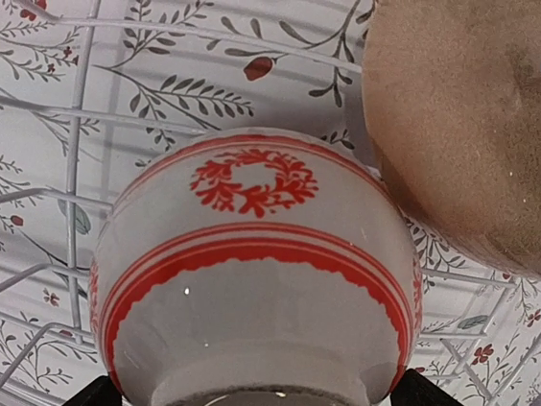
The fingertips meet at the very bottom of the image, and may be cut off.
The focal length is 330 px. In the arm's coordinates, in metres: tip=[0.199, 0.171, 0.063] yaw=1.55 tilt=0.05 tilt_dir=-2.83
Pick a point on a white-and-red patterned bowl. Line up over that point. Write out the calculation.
White-and-red patterned bowl: at (255, 275)
Spot straight below the gripper: (256, 296)
Error right in the picture ≈ 0.001 m
Error up in the picture ≈ 0.051 m
Picture right, in the arm's axes = (cos(yaw), sin(yaw)) = (cos(1.55), sin(1.55)) = (0.021, 1.000)
Picture up, in the arm's axes = (-sin(yaw), cos(yaw)) = (-1.000, 0.021)
Move = error right × picture right + error up × picture up = 0.001 × (0.021, 1.000) + 0.051 × (-1.000, 0.021) = (-0.051, 0.002) m
New position = tip + move = (0.199, 0.171) + (-0.051, 0.002) = (0.148, 0.173) m
Distance to move = √((-0.051)² + 0.002²) = 0.051 m
Lined up to begin with (within 0.02 m)? 0.051 ≥ 0.02, so no
